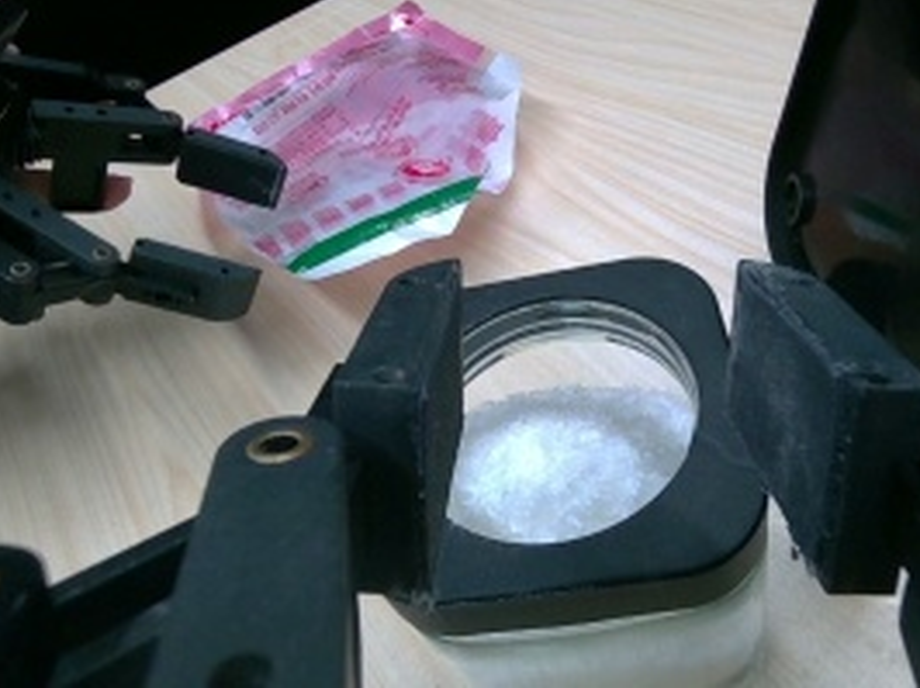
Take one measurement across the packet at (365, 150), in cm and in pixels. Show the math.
Actual span ≈ 14.6 cm
Edges: (230, 226), (517, 66)
Span in the image = √((517 - 230)² + (226 - 66)²) = 329 px
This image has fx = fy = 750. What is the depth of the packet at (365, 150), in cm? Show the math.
Distance = focal length × actual span / span in the image = 750 × 14.6 / 329 = 33.3 cm
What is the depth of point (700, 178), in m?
0.31
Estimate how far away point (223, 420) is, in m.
0.27
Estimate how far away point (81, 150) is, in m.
0.27
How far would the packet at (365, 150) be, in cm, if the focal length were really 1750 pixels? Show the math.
Distance = focal length × actual span / span in the image = 1750 × 14.6 / 329 = 77.7 cm
